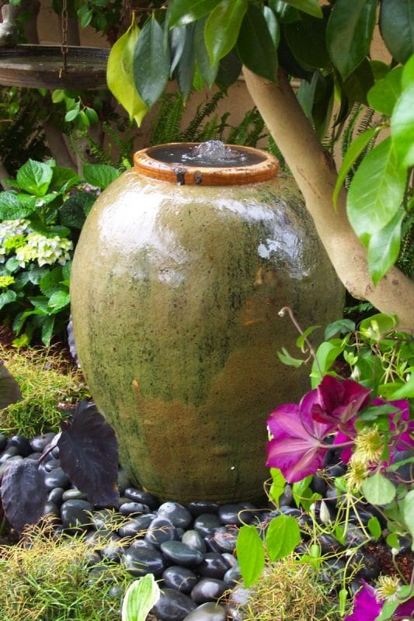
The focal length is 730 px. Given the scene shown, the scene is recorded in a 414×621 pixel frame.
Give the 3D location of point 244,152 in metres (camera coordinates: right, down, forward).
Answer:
(0.12, -0.53, 2.44)

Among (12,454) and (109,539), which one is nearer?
(109,539)

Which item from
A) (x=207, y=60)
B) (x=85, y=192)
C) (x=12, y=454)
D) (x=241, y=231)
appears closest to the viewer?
(x=207, y=60)

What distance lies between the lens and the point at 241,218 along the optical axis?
205 centimetres

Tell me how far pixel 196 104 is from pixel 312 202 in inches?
181

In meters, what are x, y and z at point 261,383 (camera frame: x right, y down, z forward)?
(0.16, 0.21, 2.12)

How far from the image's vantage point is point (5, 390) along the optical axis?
7.00 feet

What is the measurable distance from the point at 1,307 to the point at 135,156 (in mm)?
1462

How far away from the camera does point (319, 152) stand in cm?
98

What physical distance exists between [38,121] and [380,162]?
16.5 feet

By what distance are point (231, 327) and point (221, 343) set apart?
0.17 feet

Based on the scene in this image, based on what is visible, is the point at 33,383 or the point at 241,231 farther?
the point at 33,383

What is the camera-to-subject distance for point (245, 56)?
805mm

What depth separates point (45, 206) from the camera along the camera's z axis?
358 centimetres

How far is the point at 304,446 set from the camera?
103cm

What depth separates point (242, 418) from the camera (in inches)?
84.5

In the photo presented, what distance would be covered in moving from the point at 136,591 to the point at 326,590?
625 mm

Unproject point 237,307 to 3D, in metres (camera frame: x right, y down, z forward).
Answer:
(0.08, -0.01, 2.03)

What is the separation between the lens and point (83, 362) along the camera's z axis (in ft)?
7.61

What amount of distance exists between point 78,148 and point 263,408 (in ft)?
9.44

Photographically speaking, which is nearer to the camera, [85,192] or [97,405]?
[97,405]

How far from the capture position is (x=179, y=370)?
6.79 ft

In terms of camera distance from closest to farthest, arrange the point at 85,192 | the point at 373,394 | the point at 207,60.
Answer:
1. the point at 207,60
2. the point at 373,394
3. the point at 85,192
